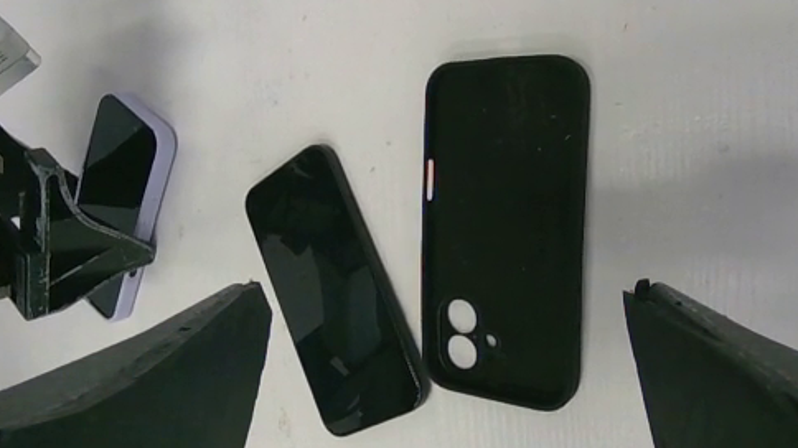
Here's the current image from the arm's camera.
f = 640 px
From the camera's point of view, which way should the gripper move to get away from the black phone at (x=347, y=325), left or right?
Right

To nudge the black phone with the gripper, which way should the gripper head, left or right, from the camera's view?
Left

